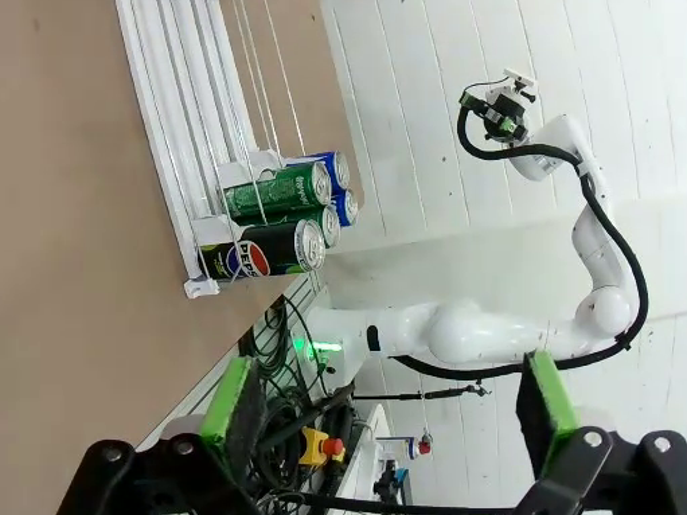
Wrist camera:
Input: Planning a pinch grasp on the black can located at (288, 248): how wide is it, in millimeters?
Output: ~52 millimeters
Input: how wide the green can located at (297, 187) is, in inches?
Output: ~1.6 inches
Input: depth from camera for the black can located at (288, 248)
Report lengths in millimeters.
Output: ~485 millimeters
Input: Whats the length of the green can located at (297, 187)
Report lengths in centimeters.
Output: ~13.2 centimeters
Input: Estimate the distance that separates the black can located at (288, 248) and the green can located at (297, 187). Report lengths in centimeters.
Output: ~8.6 centimeters
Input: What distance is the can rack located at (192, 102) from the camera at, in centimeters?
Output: ~57.0 centimeters
